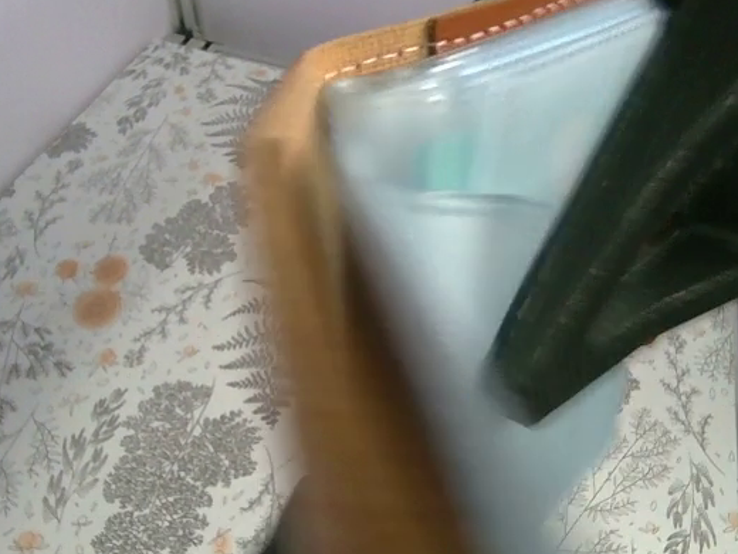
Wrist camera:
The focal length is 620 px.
Between point (80, 29) and point (26, 513), the one lying at greater depth is point (80, 29).
Point (152, 284) appears at a camera distance of 549 mm.
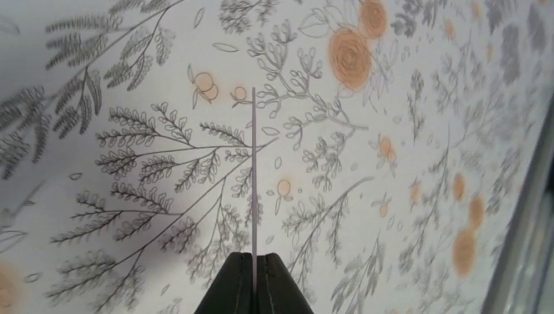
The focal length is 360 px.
Between point (0, 193) and point (473, 302), the one lying at greater depth is point (473, 302).
Point (83, 259) appears at a camera distance of 132 mm.
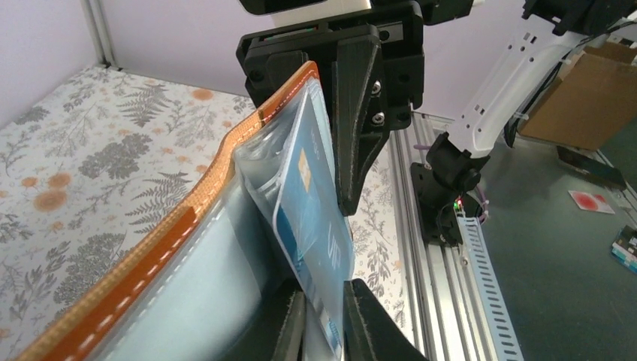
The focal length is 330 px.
Between point (564, 292) and point (49, 295), the one lying at greater depth is point (564, 292).
Point (430, 247) appears at a camera distance of 552 mm.
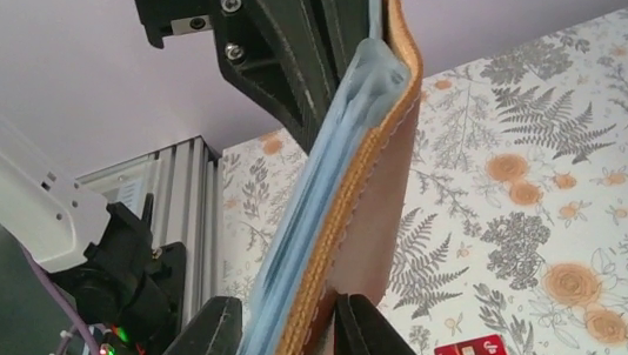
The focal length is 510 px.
Between point (119, 269) and point (127, 64), the one lying at greater depth is point (127, 64).
Point (200, 229) appears at a camera distance of 627 mm.
